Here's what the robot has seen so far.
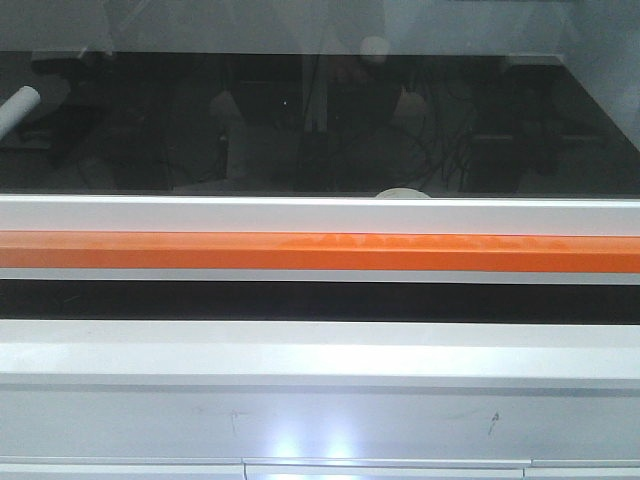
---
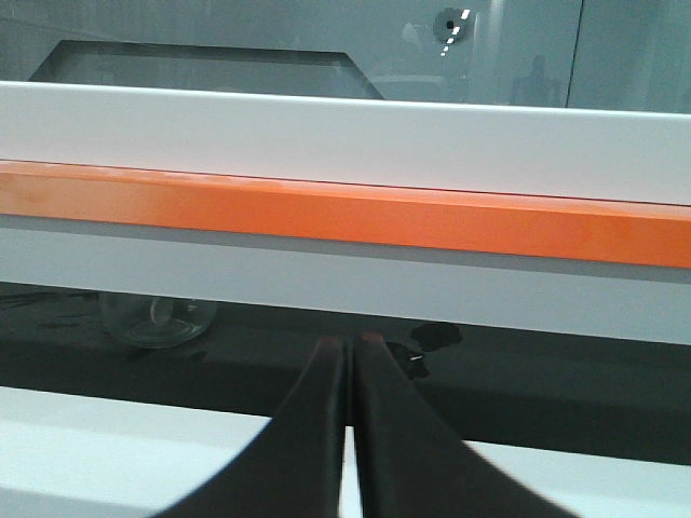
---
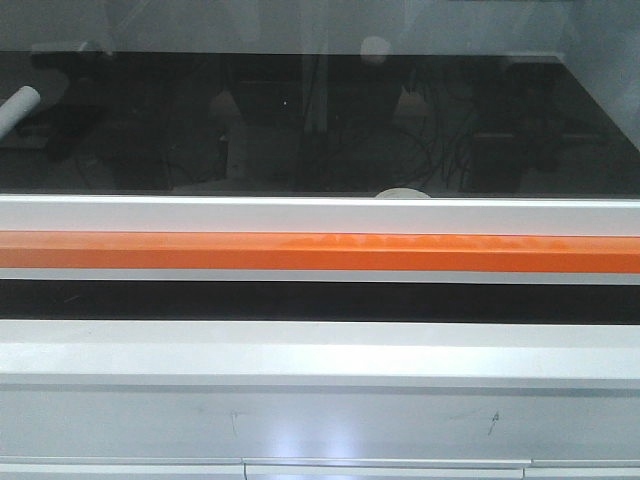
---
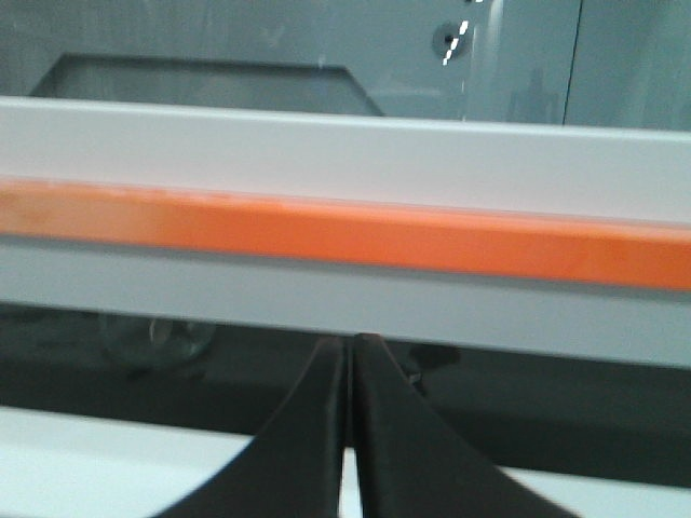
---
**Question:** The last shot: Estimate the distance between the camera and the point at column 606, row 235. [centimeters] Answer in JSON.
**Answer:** {"estimate_cm": 21.5}

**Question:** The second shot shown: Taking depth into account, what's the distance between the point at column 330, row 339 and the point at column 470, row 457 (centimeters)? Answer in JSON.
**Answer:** {"estimate_cm": 4.5}

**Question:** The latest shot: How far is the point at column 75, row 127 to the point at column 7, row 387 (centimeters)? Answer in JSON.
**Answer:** {"estimate_cm": 19.9}

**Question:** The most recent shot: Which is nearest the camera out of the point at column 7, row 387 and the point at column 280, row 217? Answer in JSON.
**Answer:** {"estimate": "point at column 280, row 217"}

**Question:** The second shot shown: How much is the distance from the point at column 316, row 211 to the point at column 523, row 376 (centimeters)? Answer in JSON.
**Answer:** {"estimate_cm": 22.9}

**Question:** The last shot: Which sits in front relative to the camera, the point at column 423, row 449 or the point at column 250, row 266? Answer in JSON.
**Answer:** {"estimate": "point at column 423, row 449"}

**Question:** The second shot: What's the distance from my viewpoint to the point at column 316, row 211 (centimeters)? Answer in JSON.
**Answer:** {"estimate_cm": 22.6}

